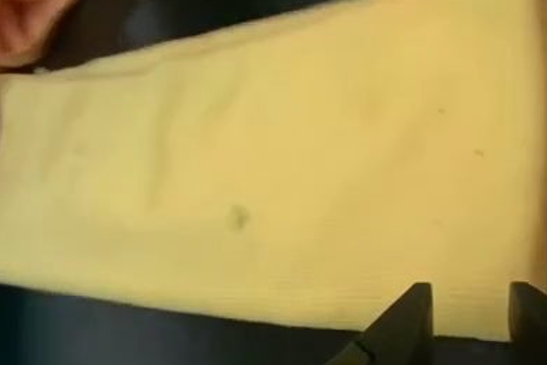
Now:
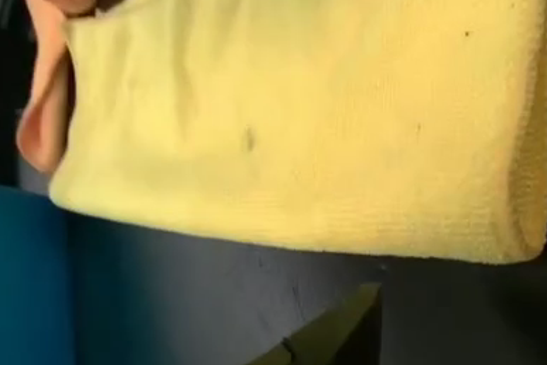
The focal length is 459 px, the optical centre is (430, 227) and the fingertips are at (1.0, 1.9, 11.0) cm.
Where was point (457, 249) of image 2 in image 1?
[478, 327]
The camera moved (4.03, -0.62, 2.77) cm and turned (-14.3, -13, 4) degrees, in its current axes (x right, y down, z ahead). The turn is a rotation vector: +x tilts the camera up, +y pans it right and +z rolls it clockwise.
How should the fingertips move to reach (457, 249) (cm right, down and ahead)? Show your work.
In image 1: (478, 327)
Lens distortion: small
Corrected for the turn = (478, 327) rotated by (14.3, 13, -4) degrees = (589, 205)
Parallax in x = 589 − 457 = 132 px
Pixels from centre = 589 − 430 = 159 px
Depth = (focal length × move right − pixels from centre × move ahead) / parallax = (459 × 4.03 − 159 × 2.77) / 132 = (1849.77 − 440.43) / 132 = 1409.34 / 132 = 10.7 cm
Right of the camera = (x − centre x) × depth / focal length = (457 − 430) × 10.7 / 459 = 0.6 cm
Down from the camera = (y − centre y) × depth / focal length = (249 − 227) × 10.7 / 459 = 0.5 cm
From the fingertips = (right, down, depth) − fingertips = (0.6, 0.5, 10.7) − (1.0, 1.9, 11.0) = (-0.4, -1.4, -0.3) cm
Between the fingers? maybe
